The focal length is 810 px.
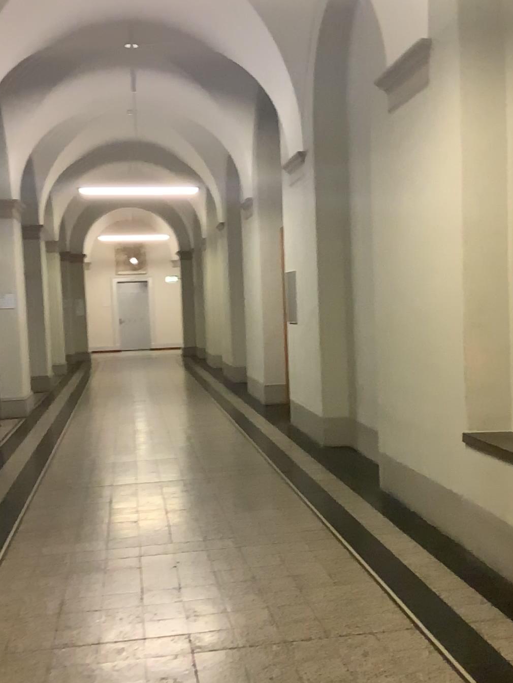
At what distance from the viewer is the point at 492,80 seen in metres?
4.53

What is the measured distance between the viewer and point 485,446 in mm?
4350

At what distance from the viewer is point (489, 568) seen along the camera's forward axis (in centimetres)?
427

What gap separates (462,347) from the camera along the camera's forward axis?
476 cm

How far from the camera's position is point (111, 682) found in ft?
10.4

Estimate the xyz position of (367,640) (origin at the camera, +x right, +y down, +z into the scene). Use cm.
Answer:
(48, 129, 348)

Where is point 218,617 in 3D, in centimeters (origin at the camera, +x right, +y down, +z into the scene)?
(-18, 129, 379)

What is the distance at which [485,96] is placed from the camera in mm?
4555

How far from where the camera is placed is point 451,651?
334 cm

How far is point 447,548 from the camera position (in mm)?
4673

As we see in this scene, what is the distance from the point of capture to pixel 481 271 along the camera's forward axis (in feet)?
15.4
